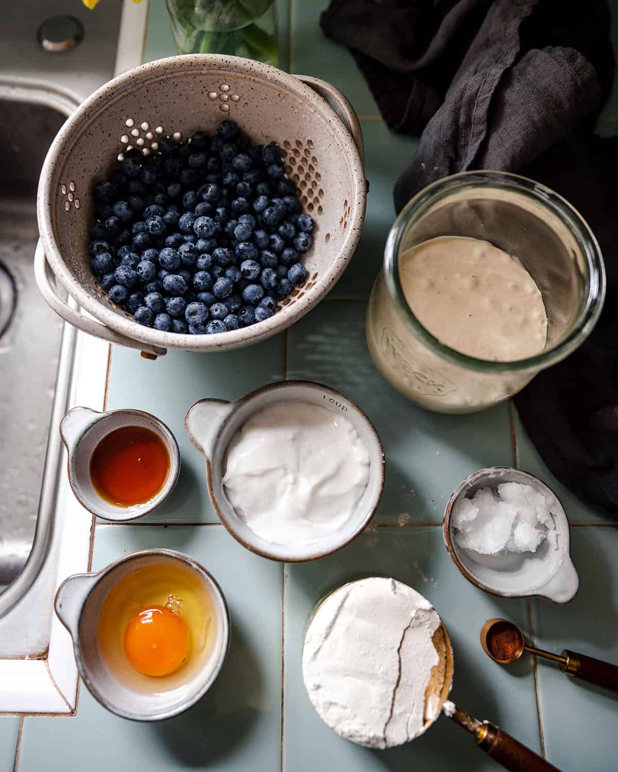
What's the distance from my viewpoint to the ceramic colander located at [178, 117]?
Depth: 0.546 m.
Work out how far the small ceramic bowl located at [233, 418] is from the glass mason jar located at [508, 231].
I'd say 0.184 m.
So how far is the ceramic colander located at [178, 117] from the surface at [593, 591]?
Around 0.364 m, point to point.
